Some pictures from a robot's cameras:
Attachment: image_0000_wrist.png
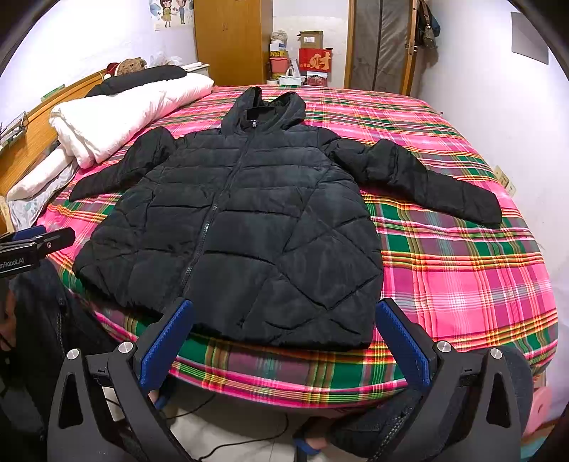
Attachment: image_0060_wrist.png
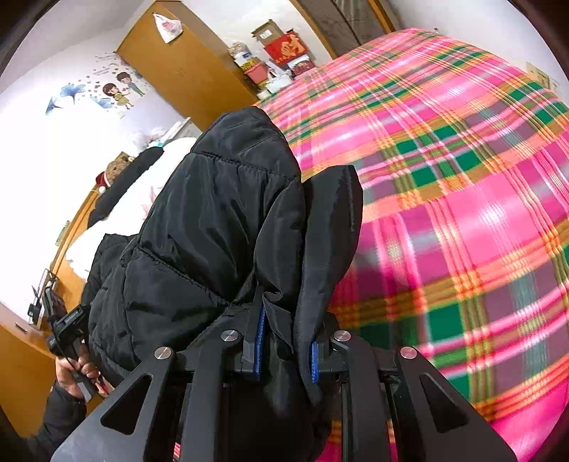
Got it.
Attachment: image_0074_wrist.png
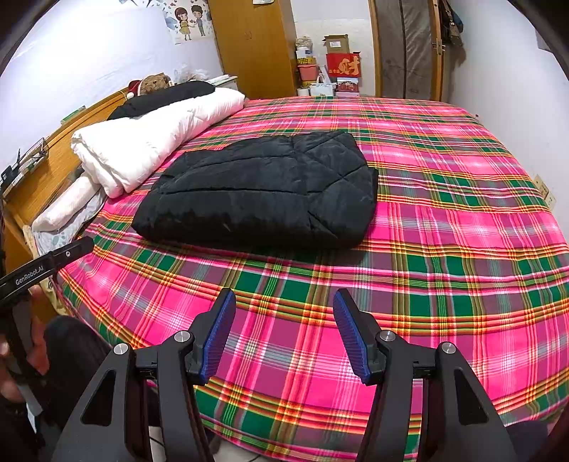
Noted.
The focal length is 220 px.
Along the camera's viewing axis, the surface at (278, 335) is 28 centimeters out.
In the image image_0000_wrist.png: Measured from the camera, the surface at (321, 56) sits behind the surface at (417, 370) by 184 centimeters.
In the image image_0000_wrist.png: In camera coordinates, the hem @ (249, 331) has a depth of 22 centimeters.
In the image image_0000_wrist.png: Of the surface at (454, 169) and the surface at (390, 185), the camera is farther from the surface at (454, 169).
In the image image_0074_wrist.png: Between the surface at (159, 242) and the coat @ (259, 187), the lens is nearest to the coat @ (259, 187).
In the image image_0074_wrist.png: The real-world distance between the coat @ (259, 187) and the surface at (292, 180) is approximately 5 centimeters.
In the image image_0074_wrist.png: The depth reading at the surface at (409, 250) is 33 centimeters.
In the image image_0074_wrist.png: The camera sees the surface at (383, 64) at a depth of 192 centimeters.
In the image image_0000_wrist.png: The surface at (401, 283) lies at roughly 28 centimeters from the camera.
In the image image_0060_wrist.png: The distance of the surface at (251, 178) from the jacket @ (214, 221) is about 3 centimeters.
